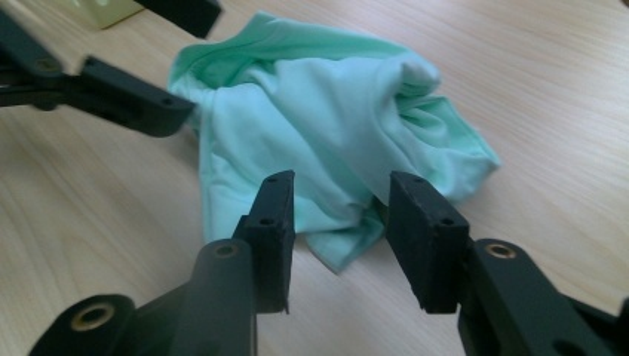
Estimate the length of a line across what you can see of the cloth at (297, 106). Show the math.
Real size ≈ 12.4 cm
Edges: (249, 22), (375, 240)
Size in the image = √((375 - 249)² + (240 - 22)²) = 252 px
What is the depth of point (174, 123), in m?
0.130
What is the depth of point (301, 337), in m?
0.137
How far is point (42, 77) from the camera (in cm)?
10.3
